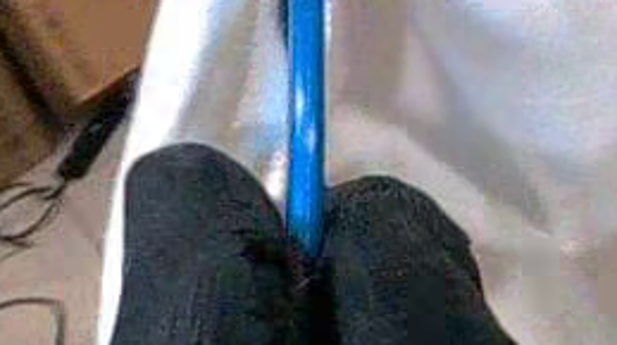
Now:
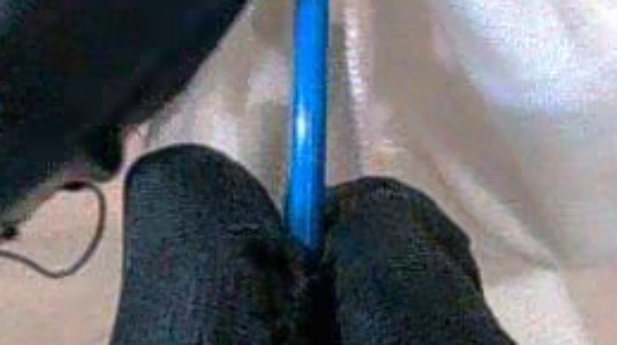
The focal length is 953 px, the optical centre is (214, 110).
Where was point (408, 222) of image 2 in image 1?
on the gripper
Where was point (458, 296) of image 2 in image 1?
on the gripper
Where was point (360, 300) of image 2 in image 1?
on the gripper
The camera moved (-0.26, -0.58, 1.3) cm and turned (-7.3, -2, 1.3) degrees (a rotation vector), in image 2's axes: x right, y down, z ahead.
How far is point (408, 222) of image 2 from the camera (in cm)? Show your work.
Same point in image 1: it moves with the camera, so can't triangulate
Depth by eye ≈ 8.3 cm
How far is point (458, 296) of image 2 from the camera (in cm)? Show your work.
Same point in image 1: it moves with the camera, so can't triangulate
Depth by eye ≈ 7.3 cm
